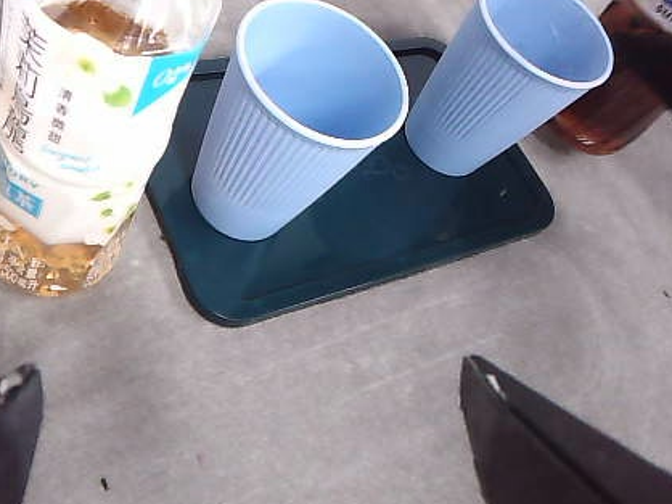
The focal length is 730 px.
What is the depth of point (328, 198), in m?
0.416
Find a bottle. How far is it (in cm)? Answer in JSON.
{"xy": [110, 5], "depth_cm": 20.4}
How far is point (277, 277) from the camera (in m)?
0.377
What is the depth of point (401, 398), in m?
0.373
